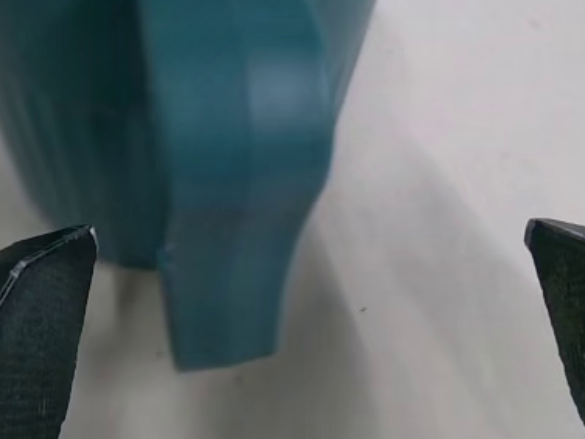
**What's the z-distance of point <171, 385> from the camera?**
Approximately 4.4 in.

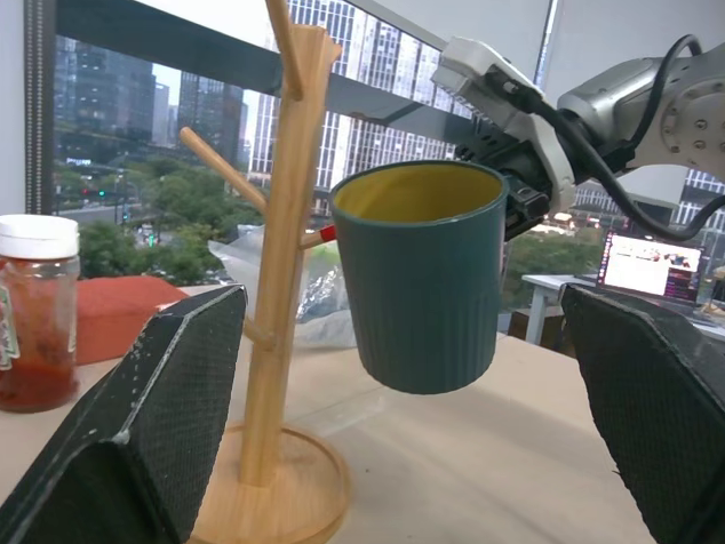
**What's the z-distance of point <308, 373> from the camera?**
Approximately 18.5 in.

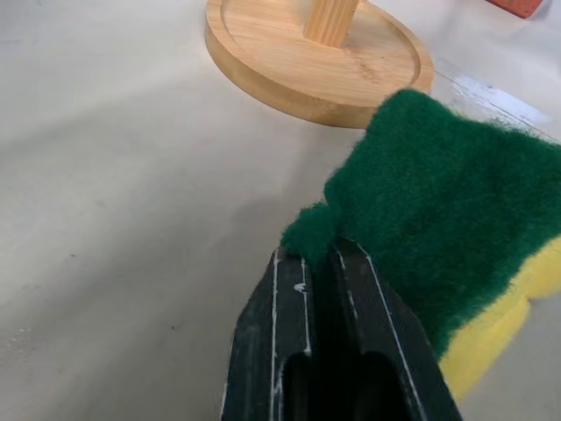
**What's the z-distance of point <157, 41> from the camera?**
Approximately 7.1 in.

